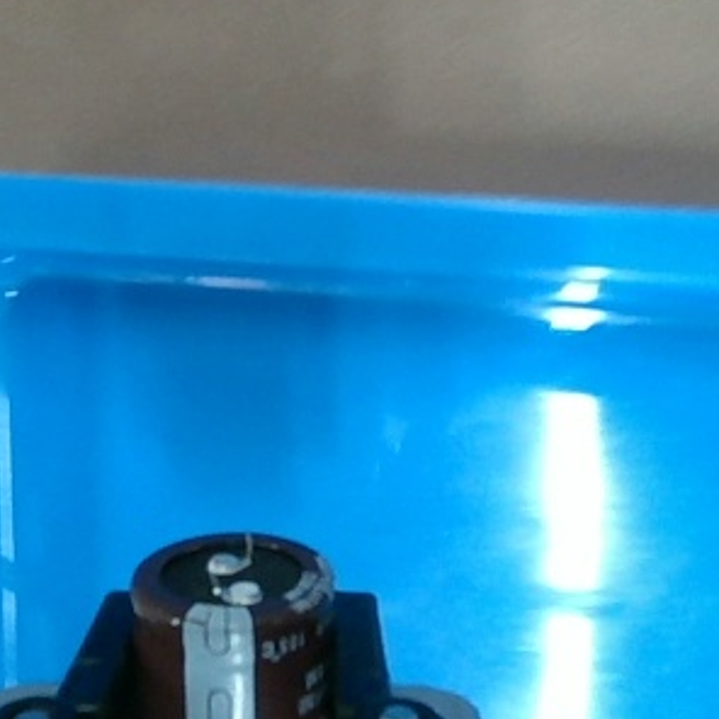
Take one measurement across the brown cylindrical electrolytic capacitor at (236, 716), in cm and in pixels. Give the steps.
Real size ~ 2.6 cm
Edge pixels: (142, 716), (329, 716)
Apparent size = 329 - 142 = 187 px
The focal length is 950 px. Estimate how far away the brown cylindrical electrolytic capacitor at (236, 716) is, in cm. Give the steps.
Depth = focal length * real size / apparent size = 950 * 2.6 / 187 = 13.2 cm
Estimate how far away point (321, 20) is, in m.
0.198
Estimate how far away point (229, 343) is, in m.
0.212
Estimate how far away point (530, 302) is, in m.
0.202
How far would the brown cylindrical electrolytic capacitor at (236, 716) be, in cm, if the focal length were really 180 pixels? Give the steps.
Depth = focal length * real size / apparent size = 180 * 2.6 / 187 = 2.5 cm
